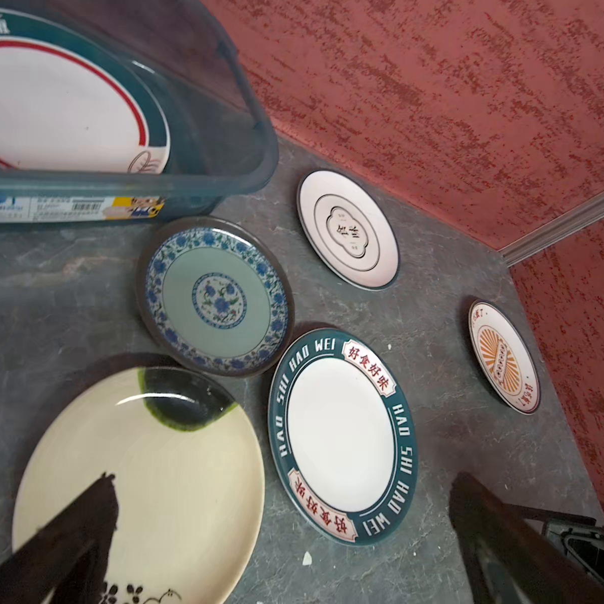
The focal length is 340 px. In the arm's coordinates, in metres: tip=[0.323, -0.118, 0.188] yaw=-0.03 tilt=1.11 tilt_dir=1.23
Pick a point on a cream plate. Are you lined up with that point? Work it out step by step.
Cream plate: at (158, 429)
Going straight down, the gripper lands at: (138, 514)
Error right in the picture ≈ 0.003 m
Error up in the picture ≈ 0.049 m
Picture right, in the arm's axes = (cos(yaw), sin(yaw)) = (cos(-0.03), sin(-0.03)) = (1.000, -0.030)
Picture up, in the arm's axes = (-sin(yaw), cos(yaw)) = (0.030, 1.000)
Move = error right × picture right + error up × picture up = 0.003 × (1.000, -0.030) + 0.049 × (0.030, 1.000) = (0.004, 0.049) m
Goal = tip + move = (0.323, -0.118) + (0.004, 0.049) = (0.327, -0.069) m
Distance to move = √(0.004² + 0.049²) = 0.049 m
Lined up (within 0.02 m)? 0.049 ≥ 0.02, so no
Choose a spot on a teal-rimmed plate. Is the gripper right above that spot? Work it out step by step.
Teal-rimmed plate: at (339, 416)
Going straight down, the gripper lands at: (138, 514)
Error right in the picture ≈ 0.175 m
Error up in the picture ≈ 0.079 m
Picture right, in the arm's axes = (cos(yaw), sin(yaw)) = (cos(-0.03), sin(-0.03)) = (1.000, -0.030)
Picture up, in the arm's axes = (-sin(yaw), cos(yaw)) = (0.030, 1.000)
Move = error right × picture right + error up × picture up = 0.175 × (1.000, -0.030) + 0.079 × (0.030, 1.000) = (0.177, 0.074) m
Goal = tip + move = (0.323, -0.118) + (0.177, 0.074) = (0.500, -0.044) m
Distance to move = √(0.177² + 0.074²) = 0.192 m
Lined up (within 0.02 m)? 0.192 ≥ 0.02, so no
